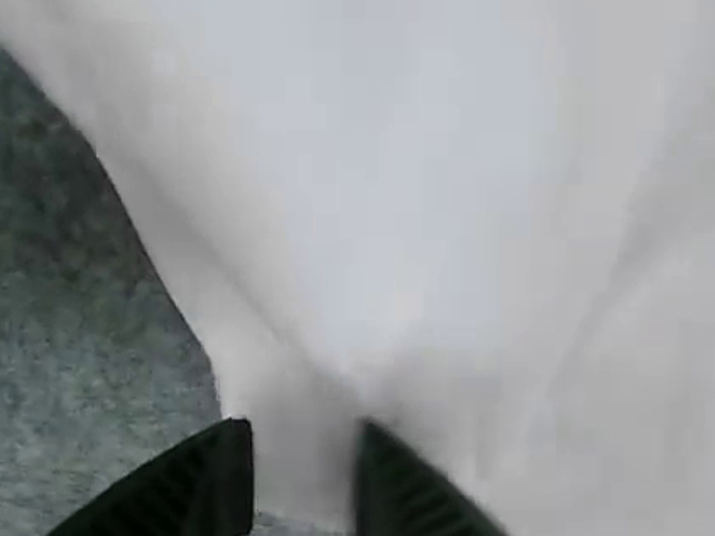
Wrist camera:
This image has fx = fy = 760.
<question>Not the pixel distance, the real one: how far is the surface at [526, 437] from the surface at [168, 49] (m)?</question>
<answer>0.087 meters</answer>
<question>In terms of distance to the camera, which is greater: the surface at [168, 49] or the surface at [300, 406]?</question>
<answer>the surface at [300, 406]</answer>
<question>Quick check: how far is the surface at [394, 198] from the surface at [122, 159] (m)?</question>
<answer>0.042 meters</answer>
<question>Tell me the distance from the viewpoint to the surface at [394, 198]. Measure in m.</question>
<answer>0.118 meters</answer>
<question>What's the 3D distance the surface at [198, 479] to the surface at [300, 406] (m)?</question>
<answer>0.026 meters</answer>
<question>Is the surface at [198, 479] farther from the camera than the surface at [526, 437], or is it the other way around?</question>
<answer>the surface at [526, 437]</answer>
<question>Find the depth of the surface at [436, 222]. Measure in m.</question>
<answer>0.120 meters</answer>
<question>Need depth of the surface at [122, 159] from the camera. Measure in m.</question>
<answer>0.116 meters</answer>
